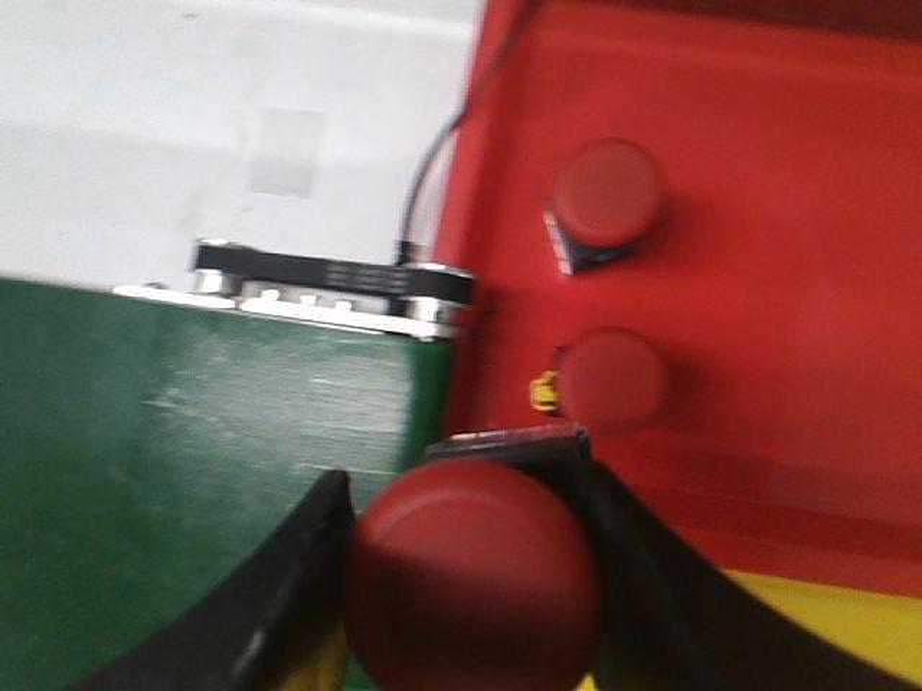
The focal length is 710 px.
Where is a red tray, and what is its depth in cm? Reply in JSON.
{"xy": [775, 284], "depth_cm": 31.0}
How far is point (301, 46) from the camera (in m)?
0.34
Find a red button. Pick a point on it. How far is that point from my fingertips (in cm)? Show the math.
Where the fingertips would meet: at (474, 523), depth ~ 11.7 cm
Red button: at (476, 586), depth ~ 9.1 cm
Ahead = object depth - fingertip depth = 9.1 - 11.7 = -2.6 cm
Right of the fingertips ~ 0.0 cm
Down from the fingertips ~ 0.1 cm
Distance = sqrt(ahead**2 + right**2 + down**2) = sqrt((-2.6)**2 + 0.0**2 + 0.1**2) = 2.6 cm
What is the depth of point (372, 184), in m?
0.33
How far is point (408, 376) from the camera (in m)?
0.25
